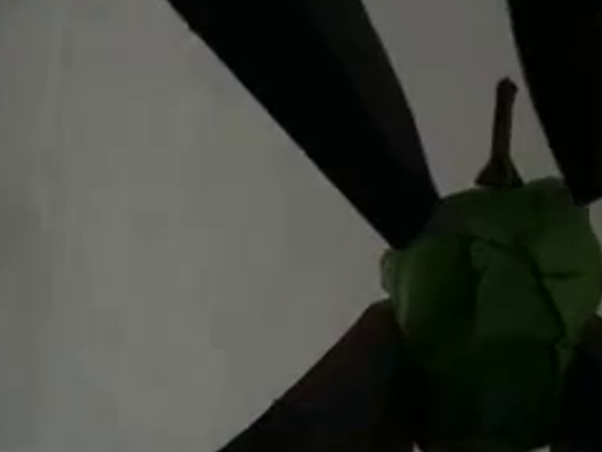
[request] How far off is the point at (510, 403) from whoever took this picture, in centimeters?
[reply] about 8.4 centimeters
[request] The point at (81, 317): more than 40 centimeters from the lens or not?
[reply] no
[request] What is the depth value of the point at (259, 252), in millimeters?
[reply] about 271 millimeters
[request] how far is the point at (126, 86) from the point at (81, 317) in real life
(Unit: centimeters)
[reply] about 9.0 centimeters
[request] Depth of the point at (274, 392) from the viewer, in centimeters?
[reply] about 25.4 centimeters
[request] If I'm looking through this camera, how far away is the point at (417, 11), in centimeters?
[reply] about 25.2 centimeters
